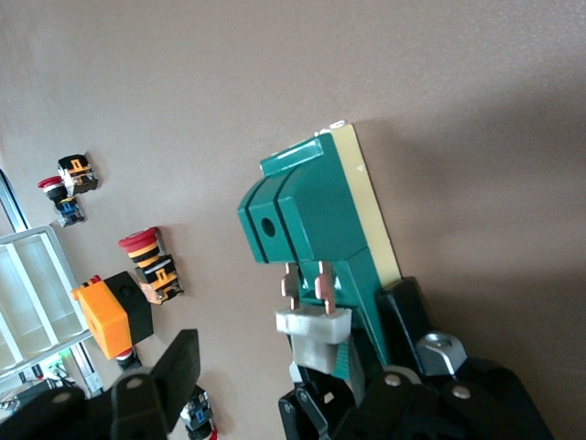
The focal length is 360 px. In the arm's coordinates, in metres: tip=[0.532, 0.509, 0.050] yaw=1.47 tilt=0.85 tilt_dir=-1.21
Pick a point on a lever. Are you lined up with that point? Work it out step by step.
Lever: at (311, 335)
Where the gripper would land if lowered straight down: (347, 295)
Error right in the image ≈ 0.019 m, ignoring height (the point only appears left of the landing spot because of the viewpoint)
Error up in the image ≈ 0.018 m, ignoring height (the point only appears below the landing spot because of the viewpoint)
Image right, in the arm's axes = (cos(yaw), sin(yaw)) = (cos(1.47), sin(1.47)) = (0.101, 0.995)
Image up, in the arm's axes = (-sin(yaw), cos(yaw)) = (-0.995, 0.101)
Move = error right × image right + error up × image up = 0.019 × (0.101, 0.995) + 0.018 × (-0.995, 0.101) = (-0.016, 0.021) m
New position = tip + move = (0.532, 0.509) + (-0.016, 0.021) = (0.516, 0.530) m
Length of the move = √((-0.016)² + 0.021²) = 0.026 m
Lined up (within 0.02 m)? 0.026 ≥ 0.02, so no
